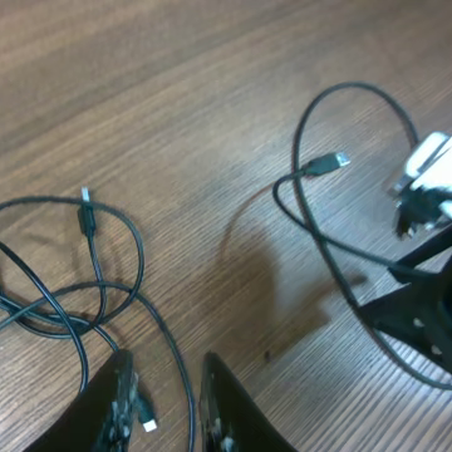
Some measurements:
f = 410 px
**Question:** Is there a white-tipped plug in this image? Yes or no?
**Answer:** yes

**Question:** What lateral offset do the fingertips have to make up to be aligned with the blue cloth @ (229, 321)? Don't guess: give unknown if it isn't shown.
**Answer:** unknown

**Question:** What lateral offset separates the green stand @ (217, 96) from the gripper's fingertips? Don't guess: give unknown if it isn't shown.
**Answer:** unknown

